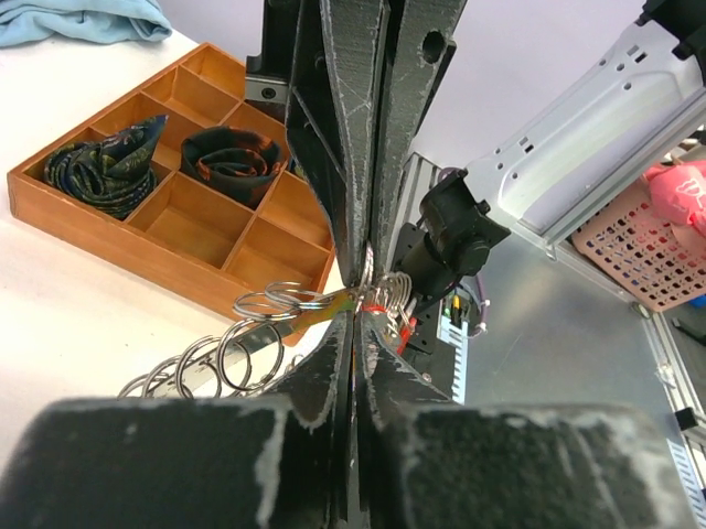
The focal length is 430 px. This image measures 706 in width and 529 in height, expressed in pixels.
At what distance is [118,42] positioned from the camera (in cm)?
55.4

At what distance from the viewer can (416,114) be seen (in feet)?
0.449

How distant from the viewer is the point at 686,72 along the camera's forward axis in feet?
1.056

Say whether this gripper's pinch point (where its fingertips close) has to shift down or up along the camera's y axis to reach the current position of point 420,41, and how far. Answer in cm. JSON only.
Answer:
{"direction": "up", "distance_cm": 8.8}

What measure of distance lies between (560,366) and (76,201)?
0.579 m

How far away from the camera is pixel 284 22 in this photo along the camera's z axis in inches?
6.54

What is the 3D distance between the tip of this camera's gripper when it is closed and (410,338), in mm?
328

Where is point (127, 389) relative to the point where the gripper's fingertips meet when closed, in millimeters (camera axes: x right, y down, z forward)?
(-160, 69, 150)

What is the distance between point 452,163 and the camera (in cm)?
75.7

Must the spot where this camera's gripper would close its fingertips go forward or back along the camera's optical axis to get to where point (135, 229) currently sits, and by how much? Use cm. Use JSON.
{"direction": "forward", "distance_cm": 19.1}

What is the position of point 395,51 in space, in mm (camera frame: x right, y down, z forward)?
(11, -65, 132)

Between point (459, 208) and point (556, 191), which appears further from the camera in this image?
point (556, 191)

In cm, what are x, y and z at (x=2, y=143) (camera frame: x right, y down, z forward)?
(-32.4, -10.9, 38.7)

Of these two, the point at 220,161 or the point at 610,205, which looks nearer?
the point at 220,161

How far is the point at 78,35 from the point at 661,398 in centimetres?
93.4

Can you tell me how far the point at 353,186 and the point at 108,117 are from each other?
37.4cm

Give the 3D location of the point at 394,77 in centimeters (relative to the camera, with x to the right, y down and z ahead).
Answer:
(1.1, -5.8, 13.3)

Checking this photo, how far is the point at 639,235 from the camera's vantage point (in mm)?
746

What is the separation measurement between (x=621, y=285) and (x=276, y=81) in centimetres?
83.4

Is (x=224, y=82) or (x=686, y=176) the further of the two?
(x=686, y=176)

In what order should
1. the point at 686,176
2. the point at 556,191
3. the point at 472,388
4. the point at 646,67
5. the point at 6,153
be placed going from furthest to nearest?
the point at 556,191 → the point at 686,176 → the point at 472,388 → the point at 6,153 → the point at 646,67

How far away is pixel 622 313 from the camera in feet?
2.502

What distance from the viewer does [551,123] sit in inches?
14.86

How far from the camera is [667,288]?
2.524 feet

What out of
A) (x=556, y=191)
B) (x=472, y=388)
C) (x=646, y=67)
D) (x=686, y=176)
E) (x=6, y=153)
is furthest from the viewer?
(x=556, y=191)

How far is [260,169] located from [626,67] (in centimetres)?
34.0
